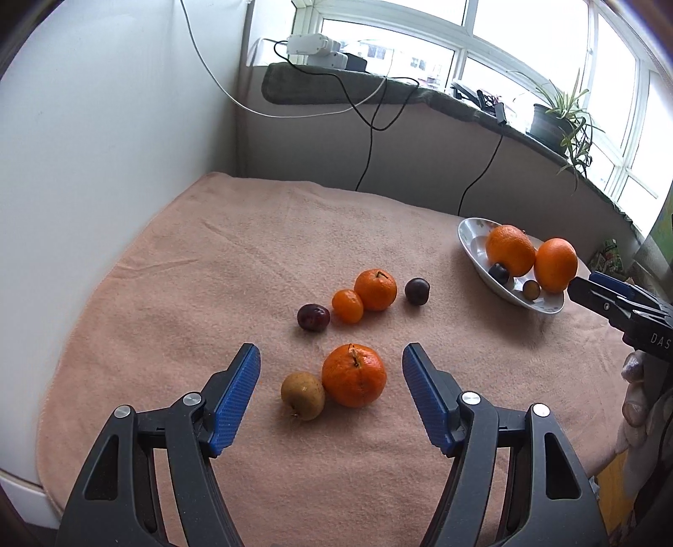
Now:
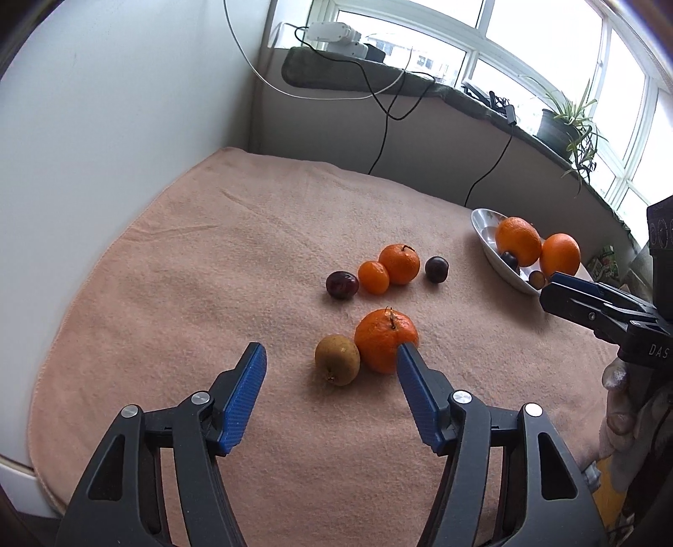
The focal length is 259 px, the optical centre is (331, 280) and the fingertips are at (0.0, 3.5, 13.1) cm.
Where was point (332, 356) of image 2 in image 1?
[294, 394]
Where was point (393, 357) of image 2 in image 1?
[358, 393]
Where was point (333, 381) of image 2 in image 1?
[297, 417]
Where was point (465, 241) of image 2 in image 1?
[452, 255]
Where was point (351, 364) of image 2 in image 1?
[314, 402]
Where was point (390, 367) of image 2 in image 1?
[357, 401]
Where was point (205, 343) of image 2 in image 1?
[183, 379]
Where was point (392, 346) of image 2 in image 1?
[354, 384]
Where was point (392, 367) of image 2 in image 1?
[359, 401]
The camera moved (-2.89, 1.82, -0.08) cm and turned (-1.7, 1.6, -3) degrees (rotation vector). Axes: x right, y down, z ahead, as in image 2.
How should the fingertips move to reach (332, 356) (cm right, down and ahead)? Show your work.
In image 1: (294, 394)
Lens distortion: small
Corrected for the turn = (294, 394) rotated by (1.7, -1.6, 3) degrees = (281, 383)
Shift in x = 281 - 332 = -51 px
Pixels from centre = 281 - 331 = -50 px
Depth = (focal length × move right - pixels from centre × move ahead) / shift = (259 × (-2.89) - (-50) × (-0.08)) / (-51) = (-748.51 - 4) / (-51) = -752.51 / (-51) = 14.8 cm
Right of the camera ≈ 0.0 cm
Down from the camera ≈ 4.5 cm
From the fingertips = (right, down, depth) - fingertips = (0.0, 4.5, 14.8) - (0.0, 3.5, 13.1) = (0.0, 1.0, 1.7) cm
Between the fingers? maybe
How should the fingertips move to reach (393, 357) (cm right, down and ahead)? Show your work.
In image 1: (358, 393)
Lens distortion: small
Corrected for the turn = (358, 393) rotated by (1.7, -1.6, 3) degrees = (345, 385)
Shift in x = 345 - 393 = -48 px
Pixels from centre = 345 - 331 = 14 px
Depth = (focal length × move right - pixels from centre × move ahead) / shift = (259 × (-2.89) - 14 × (-0.08)) / (-48) = (-748.51 - (-1.12)) / (-48) = -747.39 / (-48) = 15.6 cm
Right of the camera ≈ 3.9 cm
Down from the camera ≈ 4.9 cm
From the fingertips = (right, down, depth) - fingertips = (3.9, 4.9, 15.6) - (0.0, 3.5, 13.1) = (3.9, 1.4, 2.5) cm
Between the fingers? no
